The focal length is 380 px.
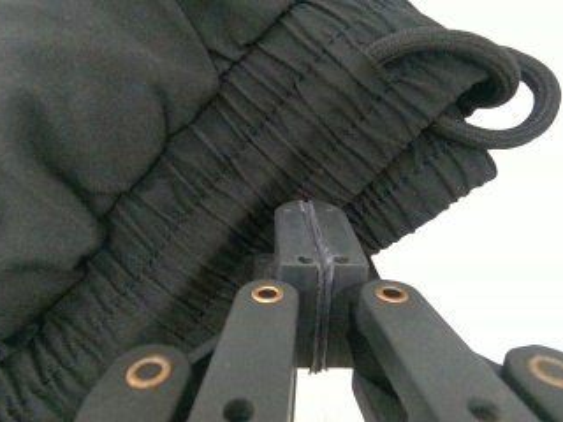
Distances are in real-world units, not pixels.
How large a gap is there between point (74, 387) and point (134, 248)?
0.049m

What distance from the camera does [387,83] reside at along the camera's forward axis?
108 mm

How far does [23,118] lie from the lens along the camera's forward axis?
92 mm

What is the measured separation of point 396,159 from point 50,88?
99mm

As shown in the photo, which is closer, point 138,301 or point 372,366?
point 372,366

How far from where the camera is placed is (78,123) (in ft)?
0.323

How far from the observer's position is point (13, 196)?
9.7 centimetres

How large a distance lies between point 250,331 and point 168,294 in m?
0.066

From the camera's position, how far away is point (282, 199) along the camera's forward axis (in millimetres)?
123

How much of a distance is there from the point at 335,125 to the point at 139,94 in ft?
0.182

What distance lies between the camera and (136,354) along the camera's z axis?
0.060 meters

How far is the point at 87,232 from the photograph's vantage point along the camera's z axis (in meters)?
0.109

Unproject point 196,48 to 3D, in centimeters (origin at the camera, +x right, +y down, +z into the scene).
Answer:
(-2.4, -4.5, 10.4)

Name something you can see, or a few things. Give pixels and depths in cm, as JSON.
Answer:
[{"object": "black garment", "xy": [71, 132], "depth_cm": 9.9}]

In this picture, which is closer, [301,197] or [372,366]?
[372,366]

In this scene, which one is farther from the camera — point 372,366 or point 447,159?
point 447,159

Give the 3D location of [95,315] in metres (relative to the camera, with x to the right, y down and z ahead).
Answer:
(-0.061, 0.034, 0.122)

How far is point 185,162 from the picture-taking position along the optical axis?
0.118 metres
